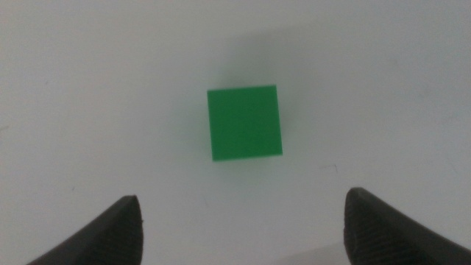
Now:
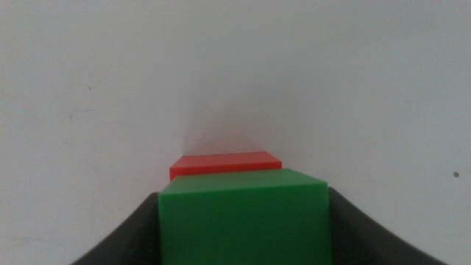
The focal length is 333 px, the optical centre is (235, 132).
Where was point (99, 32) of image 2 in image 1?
[219, 241]
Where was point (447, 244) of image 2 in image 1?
out of view
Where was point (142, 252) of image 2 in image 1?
on the gripper
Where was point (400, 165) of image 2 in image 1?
out of view
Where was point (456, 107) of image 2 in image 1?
out of view
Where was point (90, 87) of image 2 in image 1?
out of view
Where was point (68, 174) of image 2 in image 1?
out of view
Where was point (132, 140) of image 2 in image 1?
out of view
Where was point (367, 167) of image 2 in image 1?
out of view
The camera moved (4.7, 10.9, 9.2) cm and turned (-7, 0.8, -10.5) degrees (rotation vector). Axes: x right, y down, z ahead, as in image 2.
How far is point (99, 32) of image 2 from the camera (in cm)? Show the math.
In image 1: (219, 241)
Lens distortion: small
With the camera's turn undone = (219, 241) rotated by (7, -0.8, 10.5) degrees = (200, 193)
Parallax in y = 193 − 32 = 161 px
Pixels from centre = 193 − 132 = 61 px
Depth = (focal length × move down − pixels from centre × move ahead) ÷ parallax = (333 × 10.9 − 61 × 9.2) ÷ 161 = (3629.7 − 561.2) ÷ 161 = 3068.5 ÷ 161 = 19.1 cm
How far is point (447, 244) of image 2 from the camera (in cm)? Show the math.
In image 1: out of view, so can't triangulate
Estimated depth ≈ 20.8 cm
